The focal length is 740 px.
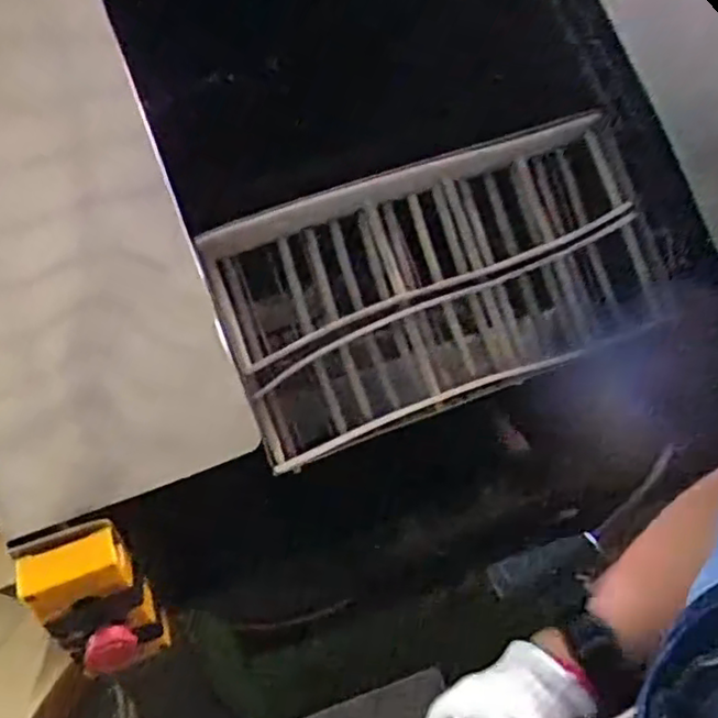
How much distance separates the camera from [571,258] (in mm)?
727

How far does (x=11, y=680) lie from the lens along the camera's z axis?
128.9cm

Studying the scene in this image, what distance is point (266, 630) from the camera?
73.9 centimetres

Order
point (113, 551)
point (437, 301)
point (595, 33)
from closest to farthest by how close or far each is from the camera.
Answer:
point (113, 551)
point (595, 33)
point (437, 301)

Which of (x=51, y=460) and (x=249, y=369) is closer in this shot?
(x=51, y=460)

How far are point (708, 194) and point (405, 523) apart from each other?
459 millimetres

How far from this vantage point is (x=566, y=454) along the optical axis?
818mm

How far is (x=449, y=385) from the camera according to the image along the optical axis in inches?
29.05

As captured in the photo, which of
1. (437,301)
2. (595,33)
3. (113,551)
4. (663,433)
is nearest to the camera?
(113,551)

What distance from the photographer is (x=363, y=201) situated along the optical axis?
0.73m

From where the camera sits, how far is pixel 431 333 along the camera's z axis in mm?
718

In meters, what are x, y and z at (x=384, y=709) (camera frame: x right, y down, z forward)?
(0.019, 0.265, 0.559)

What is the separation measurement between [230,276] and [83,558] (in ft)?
0.96

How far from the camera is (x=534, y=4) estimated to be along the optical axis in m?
0.54

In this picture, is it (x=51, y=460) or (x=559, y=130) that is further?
(x=559, y=130)

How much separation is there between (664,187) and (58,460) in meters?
0.59

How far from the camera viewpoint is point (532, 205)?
814 millimetres

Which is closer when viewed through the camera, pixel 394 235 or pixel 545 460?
pixel 394 235

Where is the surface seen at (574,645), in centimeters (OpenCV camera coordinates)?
(13.0, 17.3, 44.6)

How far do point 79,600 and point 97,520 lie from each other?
0.193ft

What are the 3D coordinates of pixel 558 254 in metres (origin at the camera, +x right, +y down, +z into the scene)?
(0.195, -0.102, 0.726)

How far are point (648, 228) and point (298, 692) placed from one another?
22.75 inches

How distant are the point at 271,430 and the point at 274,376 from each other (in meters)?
0.05
